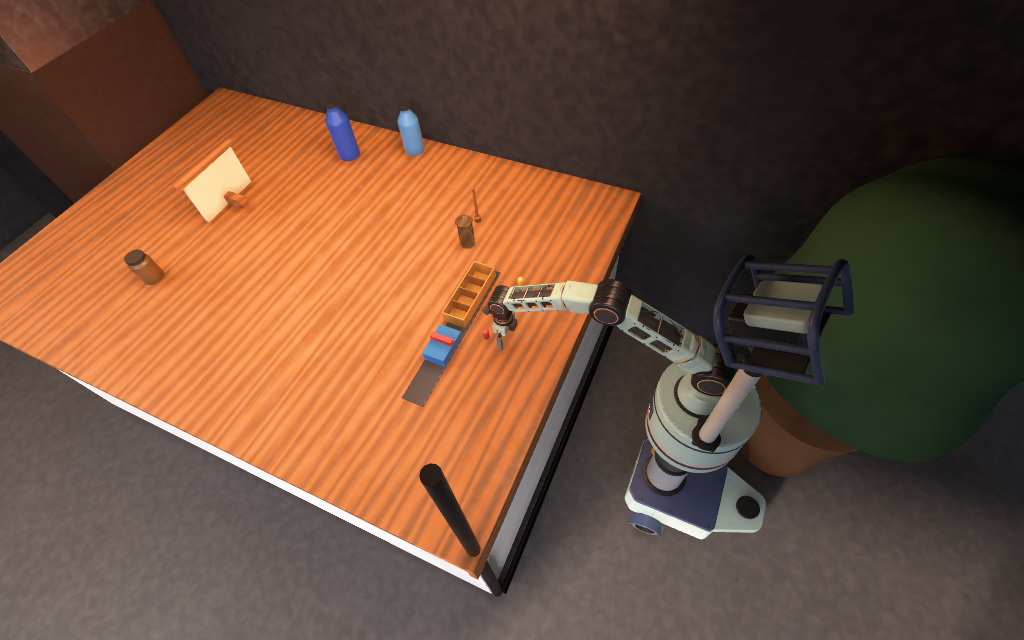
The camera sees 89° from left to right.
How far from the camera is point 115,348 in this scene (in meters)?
2.07

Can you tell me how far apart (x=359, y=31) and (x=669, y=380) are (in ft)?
6.64

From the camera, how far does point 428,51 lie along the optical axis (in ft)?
7.49

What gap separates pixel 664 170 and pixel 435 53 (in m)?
1.12

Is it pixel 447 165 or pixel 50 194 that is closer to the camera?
pixel 447 165

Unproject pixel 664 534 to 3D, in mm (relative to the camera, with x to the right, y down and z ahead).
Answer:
(728, 1024, 2494)

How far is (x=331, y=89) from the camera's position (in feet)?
8.91

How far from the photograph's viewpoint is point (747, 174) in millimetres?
2110

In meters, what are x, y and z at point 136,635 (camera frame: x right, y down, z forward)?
(-1.705, 1.433, 2.372)

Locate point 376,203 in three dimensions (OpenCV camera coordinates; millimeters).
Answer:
(-638, -549, 2461)

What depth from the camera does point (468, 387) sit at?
189.3cm

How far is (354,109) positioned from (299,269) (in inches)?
40.68

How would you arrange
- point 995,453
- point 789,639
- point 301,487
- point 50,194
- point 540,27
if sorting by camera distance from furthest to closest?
1. point 50,194
2. point 995,453
3. point 789,639
4. point 540,27
5. point 301,487

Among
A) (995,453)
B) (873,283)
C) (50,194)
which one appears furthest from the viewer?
(50,194)

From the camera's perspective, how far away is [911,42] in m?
1.55

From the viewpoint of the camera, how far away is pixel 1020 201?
4.369 feet

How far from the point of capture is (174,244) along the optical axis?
2.38m

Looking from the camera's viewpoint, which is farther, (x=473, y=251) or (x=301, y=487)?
(x=473, y=251)

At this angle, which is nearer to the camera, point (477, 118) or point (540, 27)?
point (540, 27)

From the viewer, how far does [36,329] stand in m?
2.15

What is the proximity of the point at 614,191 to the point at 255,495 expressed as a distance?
2.36 m

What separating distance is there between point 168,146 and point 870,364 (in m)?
3.33

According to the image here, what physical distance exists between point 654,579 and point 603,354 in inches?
47.19
